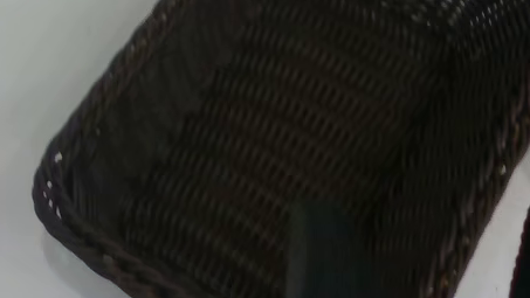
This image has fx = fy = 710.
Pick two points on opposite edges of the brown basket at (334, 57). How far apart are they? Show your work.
Physical span ≈ 21.9 cm
Edge pixels: (158, 3), (488, 217)
Apparent span = √((488 - 158)² + (217 - 3)²) = 393 px
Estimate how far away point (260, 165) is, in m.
0.477
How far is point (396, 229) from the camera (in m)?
0.431
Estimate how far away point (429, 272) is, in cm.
36.1
